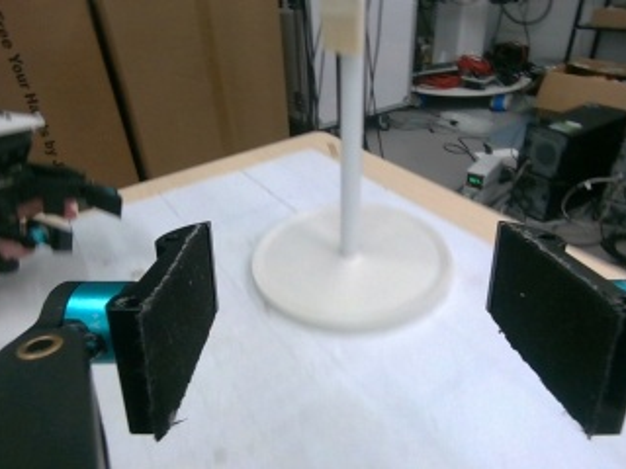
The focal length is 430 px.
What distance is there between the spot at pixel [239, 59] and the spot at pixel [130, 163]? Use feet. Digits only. 2.2
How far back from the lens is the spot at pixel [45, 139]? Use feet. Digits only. 5.5
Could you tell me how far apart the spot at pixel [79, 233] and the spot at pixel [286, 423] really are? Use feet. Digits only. 1.3
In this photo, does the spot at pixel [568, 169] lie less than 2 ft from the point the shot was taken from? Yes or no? no
